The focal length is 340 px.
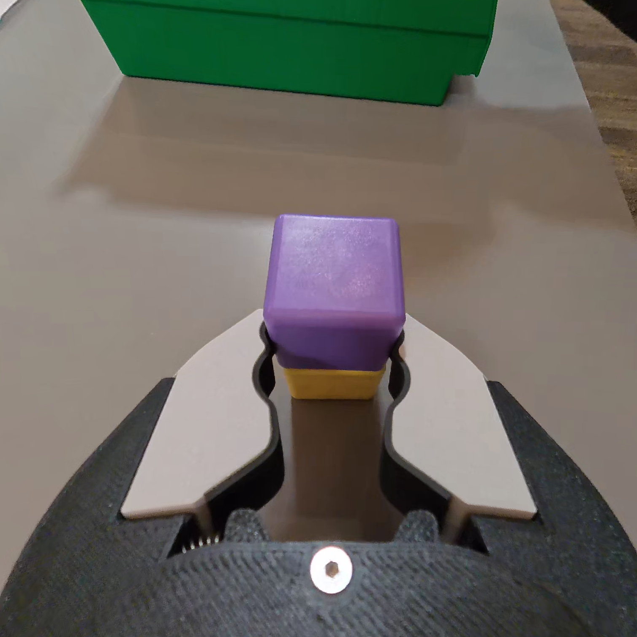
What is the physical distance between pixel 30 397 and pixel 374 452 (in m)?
0.17

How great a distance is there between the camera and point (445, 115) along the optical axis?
281mm

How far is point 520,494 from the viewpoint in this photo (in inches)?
2.36

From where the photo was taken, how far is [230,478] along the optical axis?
6.6 centimetres

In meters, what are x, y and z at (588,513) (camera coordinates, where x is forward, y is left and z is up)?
(0.056, -0.049, -0.035)

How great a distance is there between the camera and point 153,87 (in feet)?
0.98

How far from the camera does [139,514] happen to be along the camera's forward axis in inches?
2.40

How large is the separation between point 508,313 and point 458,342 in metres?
0.04

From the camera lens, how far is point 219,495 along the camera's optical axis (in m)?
0.06

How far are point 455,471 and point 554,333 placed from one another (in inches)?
6.38

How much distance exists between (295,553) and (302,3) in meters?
0.30

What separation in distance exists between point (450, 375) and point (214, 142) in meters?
0.25

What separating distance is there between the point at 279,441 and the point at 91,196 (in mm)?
241

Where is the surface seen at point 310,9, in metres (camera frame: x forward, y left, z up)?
(0.240, 0.003, 0.203)

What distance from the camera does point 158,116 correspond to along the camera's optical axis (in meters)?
0.28

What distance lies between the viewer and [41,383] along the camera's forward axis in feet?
0.58

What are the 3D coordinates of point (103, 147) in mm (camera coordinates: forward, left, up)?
(263, 152, 121)

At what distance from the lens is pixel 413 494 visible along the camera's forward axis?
2.62 inches
